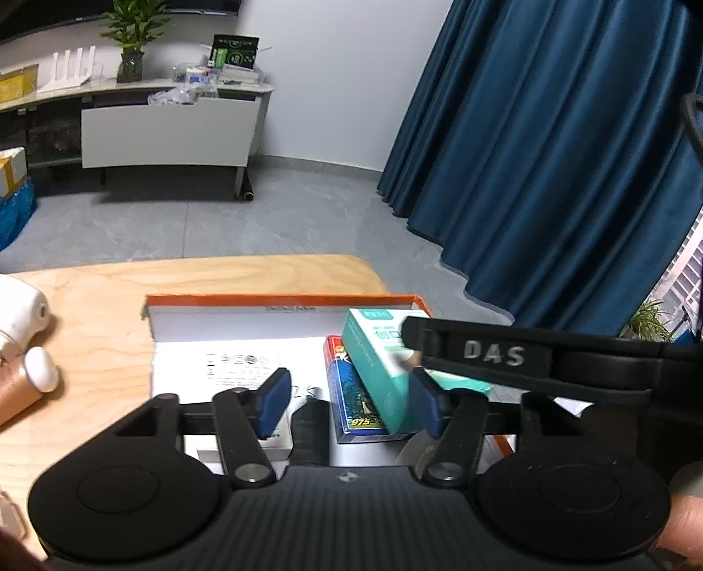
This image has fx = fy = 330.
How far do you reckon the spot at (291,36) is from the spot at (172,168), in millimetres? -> That's roughly 785 mm.
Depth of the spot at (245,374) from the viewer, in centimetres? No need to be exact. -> Its depth is about 20 cm.
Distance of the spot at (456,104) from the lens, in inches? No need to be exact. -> Approximately 45 in.
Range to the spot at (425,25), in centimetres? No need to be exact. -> Approximately 111 cm.
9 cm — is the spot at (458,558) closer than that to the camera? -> Yep
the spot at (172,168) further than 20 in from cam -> Yep
